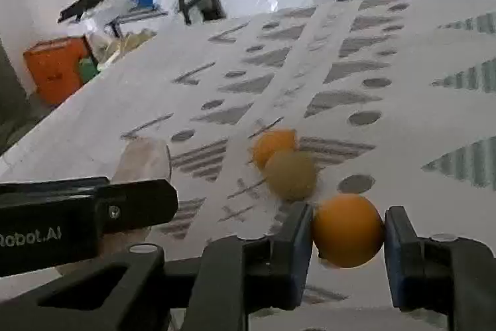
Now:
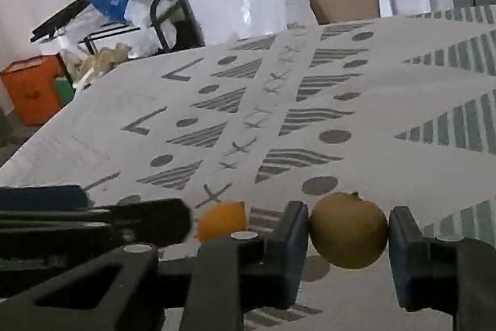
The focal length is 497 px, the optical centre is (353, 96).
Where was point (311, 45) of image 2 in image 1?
[350, 14]
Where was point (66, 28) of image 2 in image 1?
[94, 11]
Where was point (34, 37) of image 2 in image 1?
[61, 18]
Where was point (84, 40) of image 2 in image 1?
[110, 24]
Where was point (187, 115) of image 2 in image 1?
[235, 69]
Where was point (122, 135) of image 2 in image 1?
[170, 87]
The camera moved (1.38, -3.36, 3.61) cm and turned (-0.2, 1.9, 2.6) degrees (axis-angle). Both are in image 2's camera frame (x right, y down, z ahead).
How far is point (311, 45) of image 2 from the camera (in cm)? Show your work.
Same point in image 1: (350, 14)
Lens distortion: small
Without the rotation = (350, 14) rotated by (0.2, -1.9, -2.6) degrees = (330, 13)
Disparity in y = 13 - 45 = -32 px
Pixels from centre = 13 - 96 = -83 px
Depth = (focal length * move down - pixels from centre * move ahead) / disparity = (497 * (-3.36) - (-83) * 3.61) / (-32) = (-1669.92 - (-299.63)) / (-32) = -1370.29 / (-32) = 42.8 cm
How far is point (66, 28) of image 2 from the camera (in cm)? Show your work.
Same point in image 1: (94, 11)
Lens distortion: too large to triangulate
Depth: about 176.0 cm
